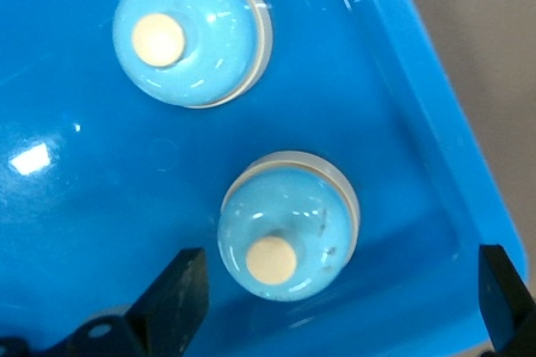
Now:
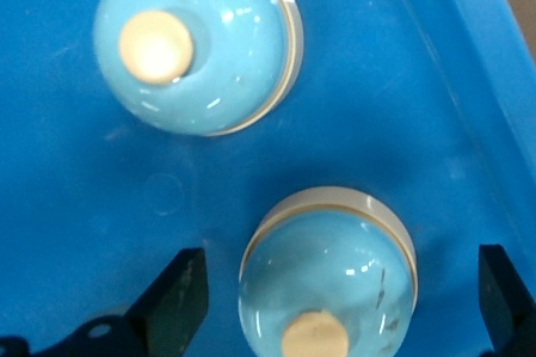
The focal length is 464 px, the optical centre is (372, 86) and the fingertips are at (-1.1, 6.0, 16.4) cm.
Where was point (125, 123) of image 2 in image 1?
[138, 95]
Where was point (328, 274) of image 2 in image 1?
[284, 212]
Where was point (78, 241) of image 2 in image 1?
[97, 191]
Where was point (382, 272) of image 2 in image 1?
[324, 211]
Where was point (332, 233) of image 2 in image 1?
[290, 183]
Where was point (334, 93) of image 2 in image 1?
[297, 78]
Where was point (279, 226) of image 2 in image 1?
[252, 177]
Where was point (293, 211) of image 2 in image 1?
[262, 167]
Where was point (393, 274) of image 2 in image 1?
[333, 213]
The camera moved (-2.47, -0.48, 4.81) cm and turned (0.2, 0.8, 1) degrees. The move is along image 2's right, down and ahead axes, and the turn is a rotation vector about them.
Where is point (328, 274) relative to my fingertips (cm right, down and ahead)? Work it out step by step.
Same point in image 1: (284, 212)
Lens distortion: small
With the camera's turn undone = (284, 212) rotated by (-0.2, -0.8, -1) degrees = (279, 216)
Shift in y = 216 − 274 = -58 px
Pixels from centre = 216 − 86 = 130 px
Depth = (focal length × move down − pixels from centre × move ahead) ÷ shift = (464 × (-0.48) − 130 × 4.81) ÷ (-58) = (-222.72 − 625.3) ÷ (-58) = -848.02 ÷ (-58) = 14.6 cm
Right of the camera = (x − centre x) × depth ÷ focal length = (328 − 372) × 14.6 ÷ 464 = -1.4 cm
Down from the camera = (y − centre y) × depth ÷ focal length = (274 − 86) × 14.6 ÷ 464 = 5.9 cm
From the fingertips = (right, down, depth) − fingertips = (-1.4, 5.9, 14.6) − (-1.1, 6.0, 16.4) = (-0.3, -0.1, -1.8) cm
Is that point where the fingertips would close? yes
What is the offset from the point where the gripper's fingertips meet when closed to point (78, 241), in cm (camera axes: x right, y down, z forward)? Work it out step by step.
Same point in image 1: (97, 191)
Lens distortion: small
With the camera's turn undone = (97, 191) rotated by (-0.2, -0.8, -1) degrees = (90, 198)
Shift in y = 198 − 241 = -43 px
Pixels from centre = 198 − 86 = 112 px
Depth = (focal length × move down − pixels from centre × move ahead) ÷ shift = (464 × (-0.48) − 112 × 4.81) ÷ (-43) = (-222.72 − 538.72) ÷ (-43) = -761.44 ÷ (-43) = 17.7 cm
Right of the camera ≈ -11.4 cm
Down from the camera ≈ 6.0 cm
From the fingertips = (right, down, depth) − fingertips = (-11.4, 6.0, 17.7) − (-1.1, 6.0, 16.4) = (-10.3, 0.0, 1.3) cm
Is that point where the fingertips would close? no
